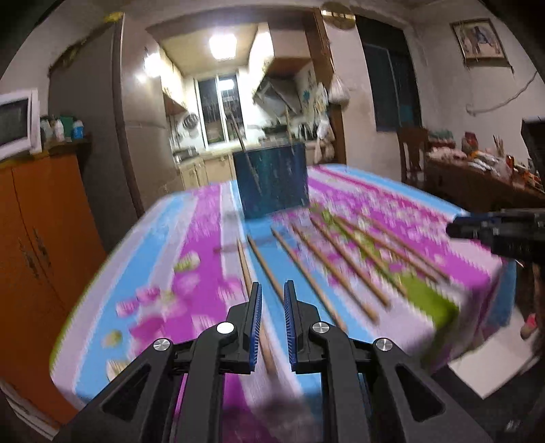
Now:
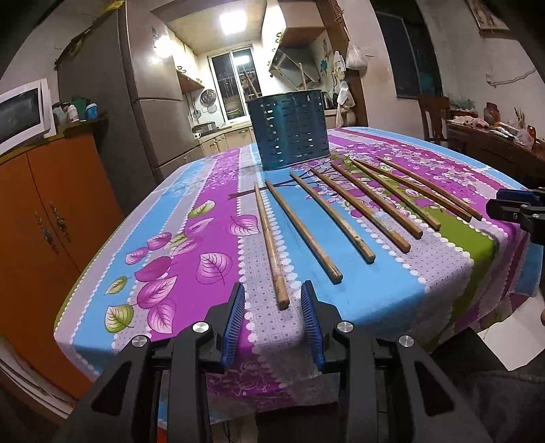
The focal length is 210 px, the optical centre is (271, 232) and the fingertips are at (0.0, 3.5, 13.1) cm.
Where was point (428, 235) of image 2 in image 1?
[397, 307]
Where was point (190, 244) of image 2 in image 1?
[180, 306]
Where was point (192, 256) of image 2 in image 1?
[184, 321]
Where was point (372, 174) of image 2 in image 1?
[349, 234]
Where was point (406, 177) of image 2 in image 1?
[382, 236]
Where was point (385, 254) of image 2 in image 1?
[358, 327]
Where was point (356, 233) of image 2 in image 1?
[333, 306]
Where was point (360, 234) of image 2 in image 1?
[336, 306]
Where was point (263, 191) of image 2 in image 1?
[246, 251]
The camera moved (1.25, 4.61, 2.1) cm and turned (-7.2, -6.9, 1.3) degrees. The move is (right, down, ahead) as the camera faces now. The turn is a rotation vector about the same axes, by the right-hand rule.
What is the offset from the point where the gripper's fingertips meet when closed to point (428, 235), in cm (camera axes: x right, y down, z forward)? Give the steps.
In image 1: (397, 307)
Lens distortion: too large to triangulate
Depth by eye: about 14.6 cm
Right of the camera: about 13.7 cm
Down from the camera: about 0.3 cm
Offset = (right, down, depth) - fingertips = (13.7, 0.3, 14.6) - (0.0, 3.5, 13.1) = (13.7, -3.2, 1.5) cm
If I closed now, would that point be between the fingertips? no
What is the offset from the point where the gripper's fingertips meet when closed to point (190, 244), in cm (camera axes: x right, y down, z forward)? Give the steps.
In image 1: (180, 306)
Lens distortion: too large to triangulate
Depth by eye: about 22.1 cm
Right of the camera: about -9.0 cm
Down from the camera: about 1.4 cm
Offset = (right, down, depth) - fingertips = (-9.0, 1.4, 22.1) - (0.0, 3.5, 13.1) = (-9.0, -2.1, 9.0) cm
If I closed now, would that point be between the fingertips? no
